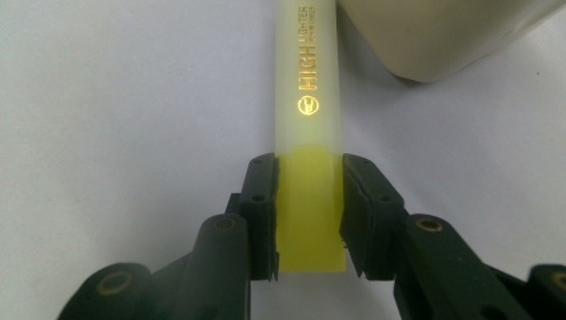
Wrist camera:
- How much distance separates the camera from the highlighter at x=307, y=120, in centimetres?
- It's about 8.8 cm away.
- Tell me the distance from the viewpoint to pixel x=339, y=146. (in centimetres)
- I'd say 8.8 cm.
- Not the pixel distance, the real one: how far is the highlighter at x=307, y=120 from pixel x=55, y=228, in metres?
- About 0.114 m, straight-line.
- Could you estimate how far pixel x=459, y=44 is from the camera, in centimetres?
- It's roughly 9.8 cm from the lens.
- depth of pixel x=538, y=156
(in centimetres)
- Pixel x=538, y=156 sits about 12.8 cm away.
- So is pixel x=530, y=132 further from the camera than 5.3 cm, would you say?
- yep
